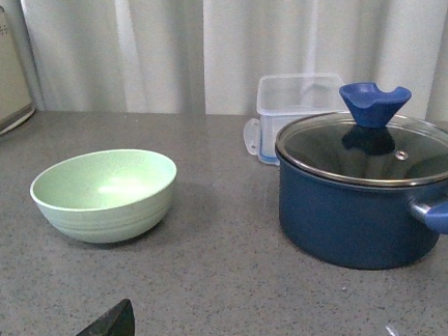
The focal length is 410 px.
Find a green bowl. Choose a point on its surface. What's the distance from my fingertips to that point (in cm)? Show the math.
Where the fingertips would meet: pixel (294, 311), depth ~ 10.0 cm
Green bowl: pixel (101, 197), depth ~ 44.7 cm
Ahead = object depth - fingertip depth = 44.7 - 10.0 = 34.7 cm
Right of the fingertips ~ -18.2 cm
Down from the fingertips ~ -4.5 cm
Straight-line distance = sqrt(ahead**2 + right**2 + down**2) = sqrt(34.7**2 + (-18.2)**2 + (-4.5)**2) = 39.4 cm
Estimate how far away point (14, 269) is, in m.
0.364
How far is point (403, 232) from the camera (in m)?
0.336
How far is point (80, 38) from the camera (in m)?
0.711
